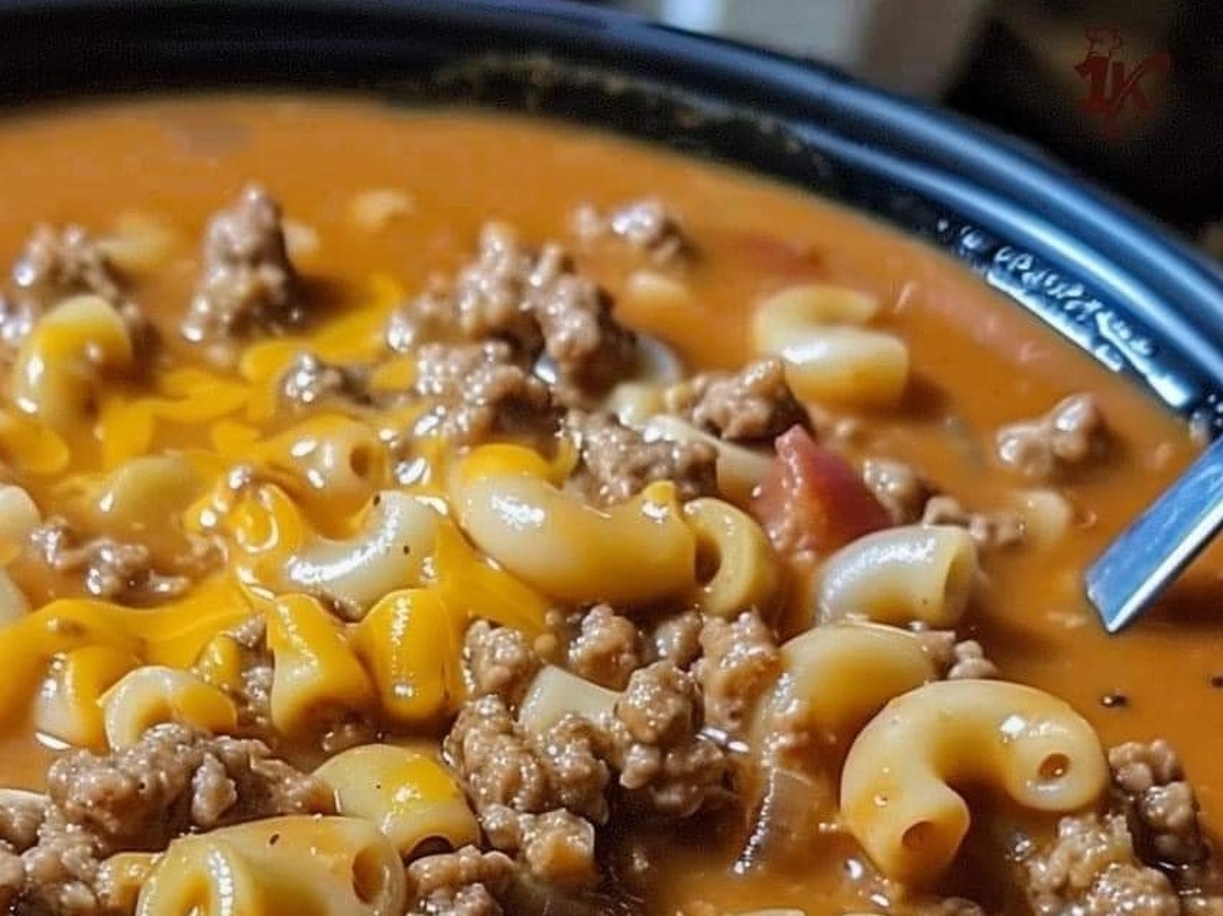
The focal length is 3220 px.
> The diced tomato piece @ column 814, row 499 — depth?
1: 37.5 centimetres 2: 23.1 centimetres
1
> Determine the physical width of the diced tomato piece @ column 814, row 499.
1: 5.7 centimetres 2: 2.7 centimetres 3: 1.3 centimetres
3
